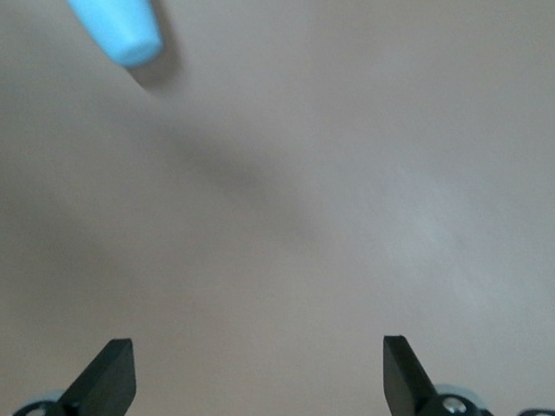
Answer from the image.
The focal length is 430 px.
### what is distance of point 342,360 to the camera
roughly 0.454 m

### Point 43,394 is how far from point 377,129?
roughly 0.469 m

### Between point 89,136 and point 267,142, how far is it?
roughly 0.198 m

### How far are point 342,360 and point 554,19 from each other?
roughly 0.408 m

